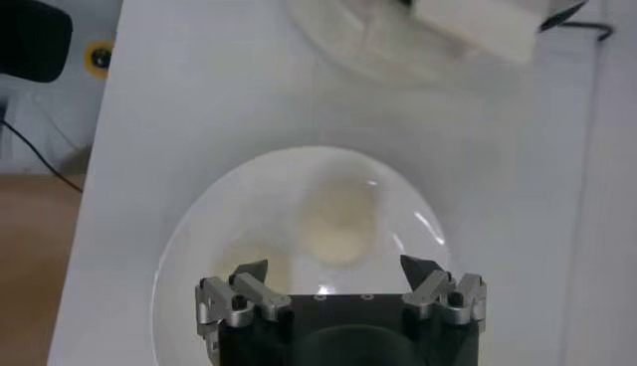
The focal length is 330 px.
Prompt: Estimate, in the real 3D scene, the distance from the spot at 260,316 to the spot at 83,82. Measure in centimeters. Leave out the unit.
Response: 84.4

Prompt: I'd like the distance from the camera to the spot at 336,127. Measure in centimeters. Leave out the unit.
Response: 36.5

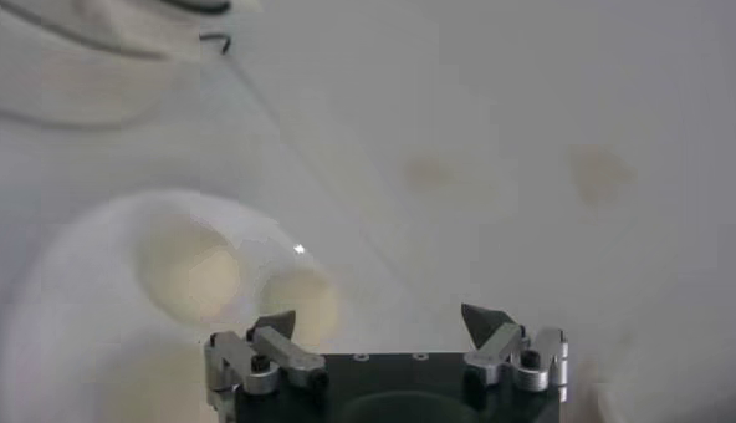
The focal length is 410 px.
Prompt: Estimate, in the real 3D scene, the distance from the spot at 169,139 to the spot at 720,173. Measure in centimeters. Leave out the unit.
Response: 69.2

Prompt: I'd like the distance from the camera to the spot at 708,184. Measure in centimeters. Leave out the unit.
Response: 54.2

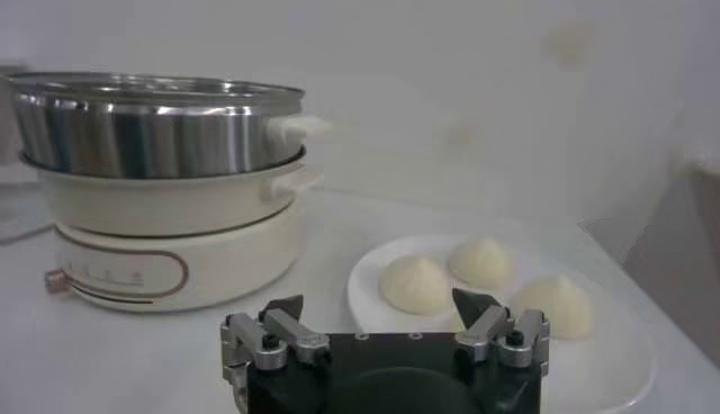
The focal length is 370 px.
Prompt: Estimate, in the real 3D scene, the distance from the spot at 304,248 to the spot at 309,123. Measure in centimeters. Leave out the unit.
Response: 21.6

Prompt: I'd like the distance from the camera to the spot at 361,113. Measure in centimeters. Leave out the unit.
Response: 74.1

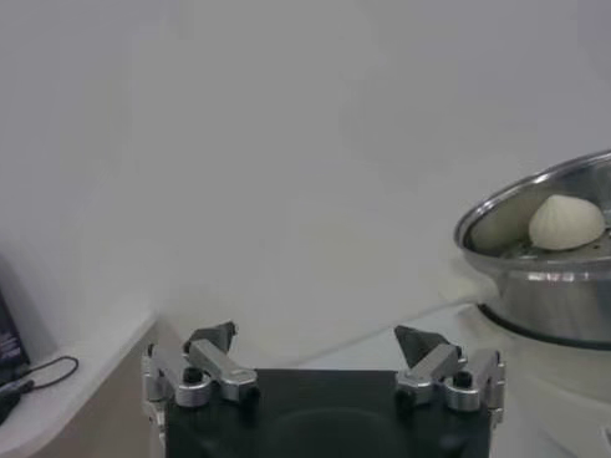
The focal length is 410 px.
Prompt: Estimate, in the real 3D scene, the distance from the spot at 49,92 to the spot at 422,135. Measure in centimeters. Leave out the unit.
Response: 64.7

Prompt: I'd like the distance from the camera to the spot at 237,218. Measure in centimeters. Leave out the unit.
Response: 73.4

